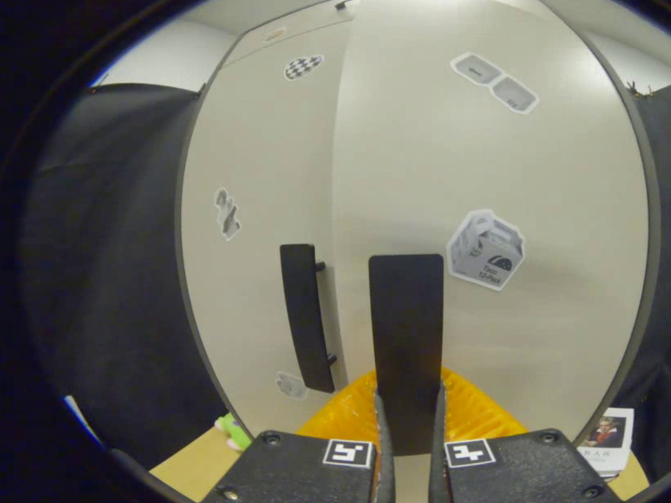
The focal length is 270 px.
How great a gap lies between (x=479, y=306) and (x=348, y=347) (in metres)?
0.087

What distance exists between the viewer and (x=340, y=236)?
147mm

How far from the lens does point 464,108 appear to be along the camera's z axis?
0.387 ft

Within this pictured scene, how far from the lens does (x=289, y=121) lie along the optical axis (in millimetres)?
233

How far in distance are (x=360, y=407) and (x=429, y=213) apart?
0.113 meters

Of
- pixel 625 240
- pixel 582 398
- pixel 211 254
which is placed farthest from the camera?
pixel 211 254

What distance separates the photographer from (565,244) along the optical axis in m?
0.110

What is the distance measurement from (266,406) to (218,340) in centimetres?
11.9

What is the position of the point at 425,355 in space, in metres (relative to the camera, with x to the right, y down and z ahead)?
(0.038, 0.053, 0.103)

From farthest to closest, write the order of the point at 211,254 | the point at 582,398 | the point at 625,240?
the point at 211,254 > the point at 582,398 > the point at 625,240

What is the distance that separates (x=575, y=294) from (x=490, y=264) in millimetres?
68

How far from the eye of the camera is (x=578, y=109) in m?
0.091

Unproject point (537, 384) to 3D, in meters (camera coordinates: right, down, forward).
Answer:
(0.141, 0.112, 0.125)

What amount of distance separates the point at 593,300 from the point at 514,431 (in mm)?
128

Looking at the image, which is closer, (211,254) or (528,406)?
(528,406)

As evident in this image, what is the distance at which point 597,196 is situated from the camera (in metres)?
0.097

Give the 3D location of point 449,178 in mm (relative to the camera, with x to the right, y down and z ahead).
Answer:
(59, -46, 126)

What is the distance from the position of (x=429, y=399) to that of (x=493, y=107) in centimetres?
19.0

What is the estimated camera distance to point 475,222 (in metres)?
0.125

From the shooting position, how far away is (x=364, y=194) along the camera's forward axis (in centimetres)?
14.1

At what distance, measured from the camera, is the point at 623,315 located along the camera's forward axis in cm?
9.6

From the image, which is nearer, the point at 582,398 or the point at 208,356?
the point at 582,398

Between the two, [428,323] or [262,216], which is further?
[262,216]
